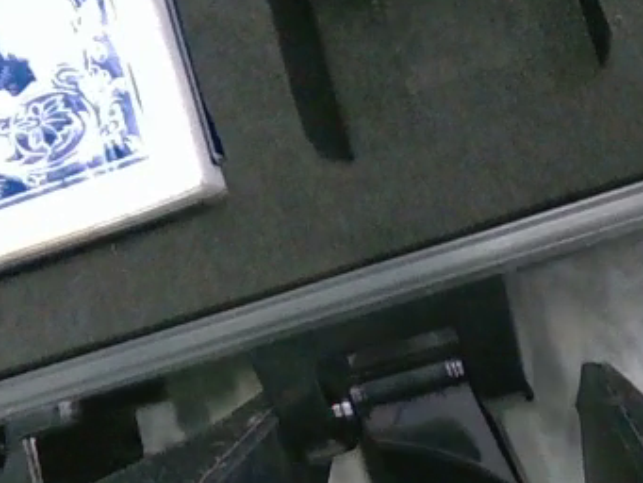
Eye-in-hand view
Now determine: pixel column 544, row 383 or pixel column 626, row 91, which is farther from the camera?
pixel column 544, row 383
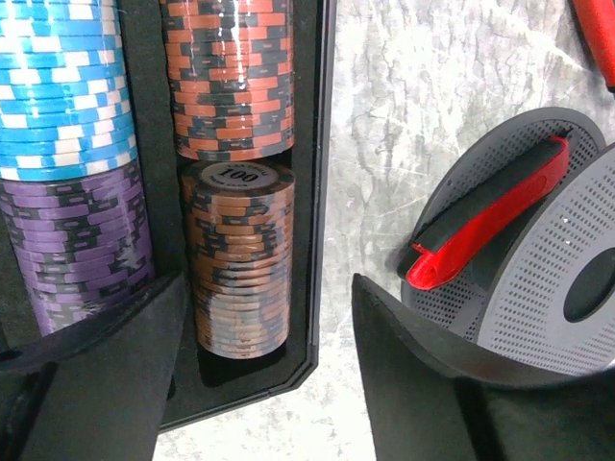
Now determine: pixel column 102, row 414 or pixel column 381, row 421, which is farther from the camera?
pixel column 381, row 421
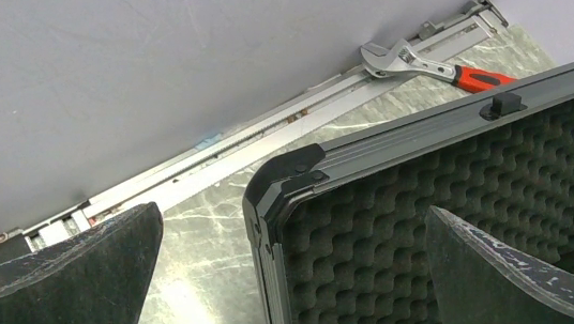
Now determine: pixel column 361, row 42 or pixel column 458, row 210, which is farther from the camera?
pixel column 361, row 42
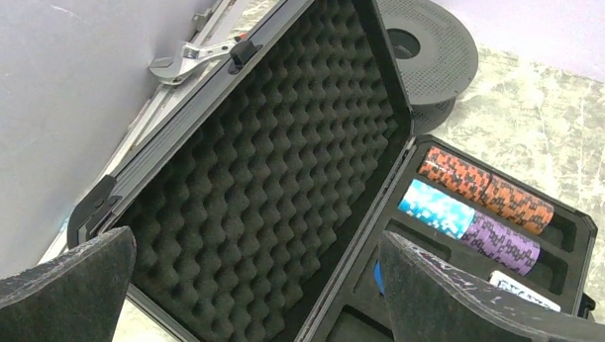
Now determine: pixel column 43, row 242 or pixel column 304, row 124, which is farther from the camera?
pixel column 43, row 242
